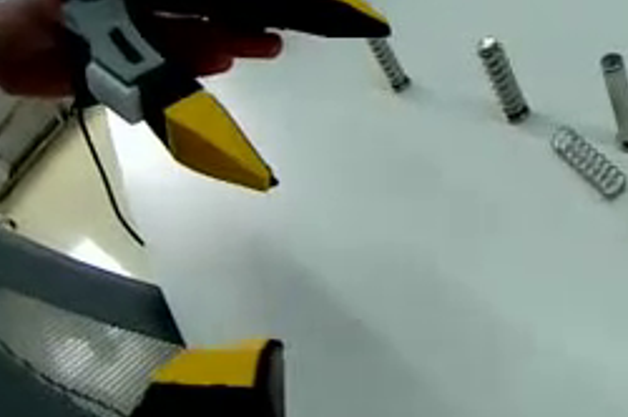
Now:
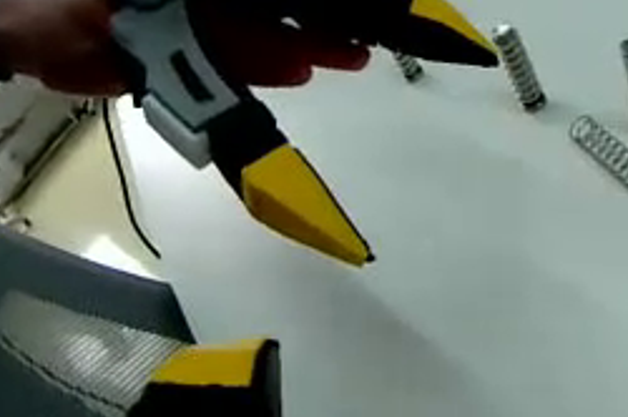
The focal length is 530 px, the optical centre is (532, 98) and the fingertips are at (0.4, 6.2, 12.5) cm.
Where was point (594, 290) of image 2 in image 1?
[575, 296]
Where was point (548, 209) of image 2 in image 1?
[530, 219]
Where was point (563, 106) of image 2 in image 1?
[546, 118]
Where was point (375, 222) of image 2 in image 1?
[353, 222]
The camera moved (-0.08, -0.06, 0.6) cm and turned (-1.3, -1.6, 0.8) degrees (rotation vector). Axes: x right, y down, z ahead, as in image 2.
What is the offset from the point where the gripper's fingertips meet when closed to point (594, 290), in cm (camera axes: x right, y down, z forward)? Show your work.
Match in image 1: (575, 296)
Lens distortion: small
With the camera's turn undone = (575, 296) rotated by (1.3, 1.6, -0.8) degrees = (592, 282)
Shift in y = 282 - 290 = -8 px, too small to triangulate
Depth ≈ 21.7 cm
Right of the camera ≈ 2.7 cm
Down from the camera ≈ 8.2 cm
From the fingertips = (right, down, depth) - fingertips = (2.7, 8.2, 21.7) - (0.4, 6.2, 12.5) = (2.3, 2.0, 9.2) cm
Between the fingers? no
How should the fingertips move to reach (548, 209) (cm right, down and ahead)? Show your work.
Match in image 1: (530, 219)
Lens distortion: small
With the camera's turn undone = (530, 219) rotated by (1.3, 1.6, -0.8) degrees = (546, 206)
Shift in y = 206 - 209 = -3 px, too small to triangulate
Depth ≈ 25.9 cm
Right of the camera = (x - centre x) * depth / focal length = (548 - 532) * 25.9 / 530 = 0.8 cm
Down from the camera = (y - centre y) * depth / focal length = (209 - 98) * 25.9 / 530 = 5.4 cm
From the fingertips = (right, down, depth) - fingertips = (0.8, 5.4, 25.9) - (0.4, 6.2, 12.5) = (0.4, -0.8, 13.4) cm
Between the fingers? no
